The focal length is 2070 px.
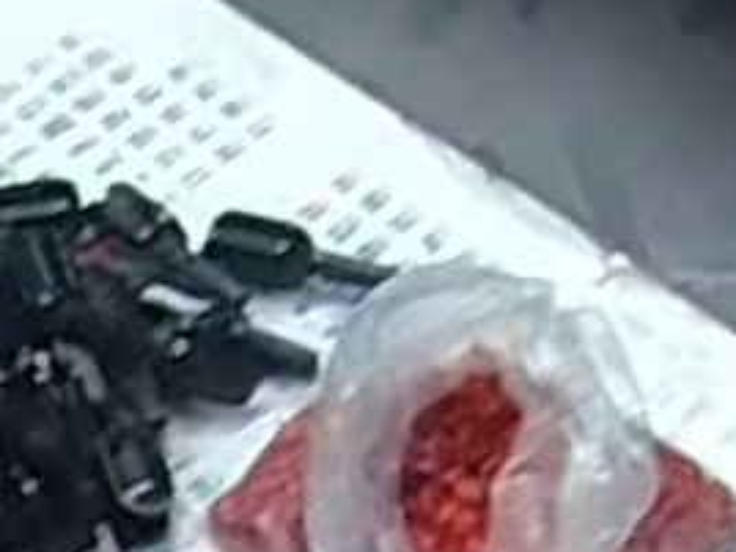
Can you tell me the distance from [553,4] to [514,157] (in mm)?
57

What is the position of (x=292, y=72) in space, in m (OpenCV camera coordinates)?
(-0.018, -0.048, 0.497)

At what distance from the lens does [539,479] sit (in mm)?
400

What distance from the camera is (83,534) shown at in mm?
404

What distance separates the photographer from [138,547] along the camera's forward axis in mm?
411

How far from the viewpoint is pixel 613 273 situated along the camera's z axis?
45.8 centimetres

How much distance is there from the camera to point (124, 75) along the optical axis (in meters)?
0.501

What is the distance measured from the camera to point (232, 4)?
52.7cm

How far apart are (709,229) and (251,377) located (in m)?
0.114

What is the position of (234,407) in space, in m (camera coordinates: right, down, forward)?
(-0.028, 0.028, 0.438)

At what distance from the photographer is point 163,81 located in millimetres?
501

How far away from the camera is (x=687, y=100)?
504 millimetres

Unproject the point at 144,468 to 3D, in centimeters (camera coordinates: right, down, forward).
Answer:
(-4.5, 3.9, 41.6)

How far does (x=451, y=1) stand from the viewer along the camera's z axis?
1.728 feet
